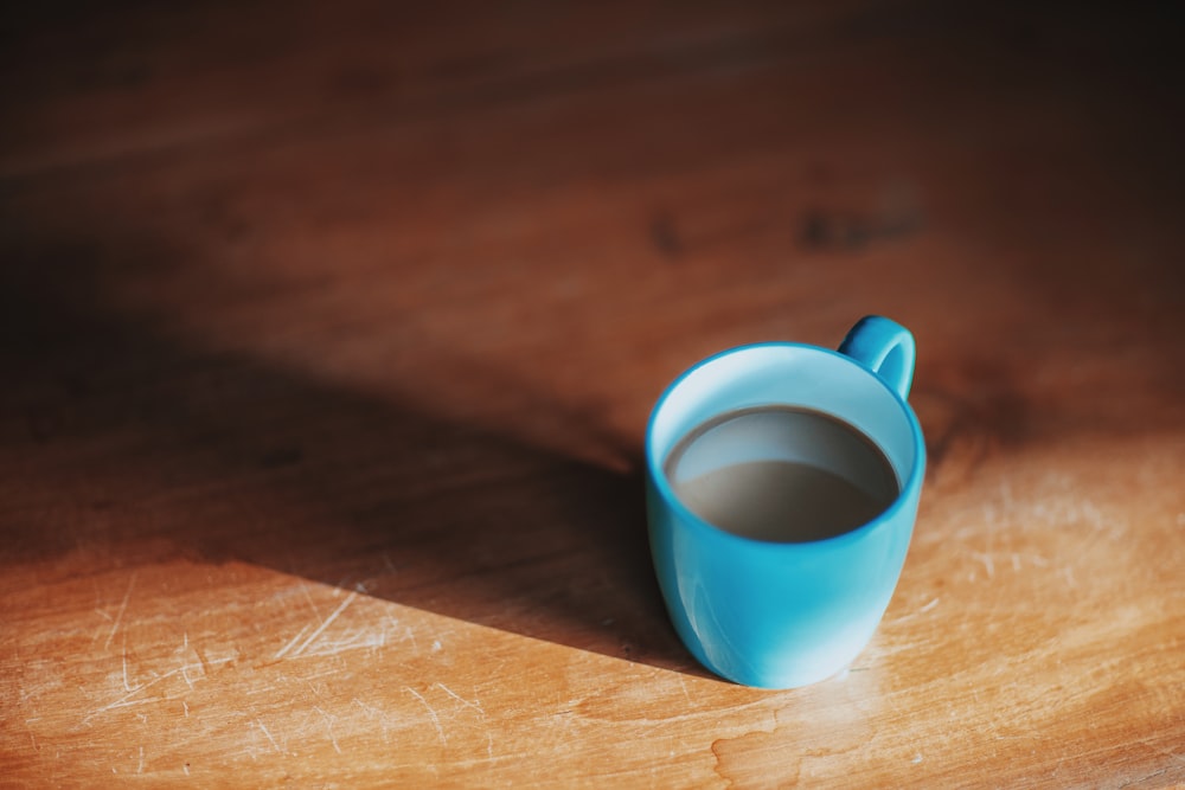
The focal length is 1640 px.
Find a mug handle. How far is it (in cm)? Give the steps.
Location: (883, 351)
Edges: (856, 323), (913, 379)
Size in the image = sqrt((913 - 856)**2 + (379 - 323)**2) = 80 px
True size ~ 2.6 cm
Distance = focal length * true size / size in the image = 1640 * 2.6 / 80 = 53.3 cm
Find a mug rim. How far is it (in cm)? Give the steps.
Location: (786, 546)
Edges: (646, 447), (923, 466)
Size in the image = sqrt((923 - 646)**2 + (466 - 447)**2) = 278 px
True size ~ 8.3 cm
Distance = focal length * true size / size in the image = 1640 * 8.3 / 278 = 49.0 cm
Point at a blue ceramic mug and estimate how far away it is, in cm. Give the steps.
Location: (788, 579)
Edges: (745, 682), (863, 320)
Size in the image = sqrt((863 - 745)**2 + (682 - 320)**2) = 381 px
True size ~ 12.0 cm
Distance = focal length * true size / size in the image = 1640 * 12.0 / 381 = 51.7 cm
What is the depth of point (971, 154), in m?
0.745
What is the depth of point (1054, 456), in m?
0.616
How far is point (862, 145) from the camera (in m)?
0.753
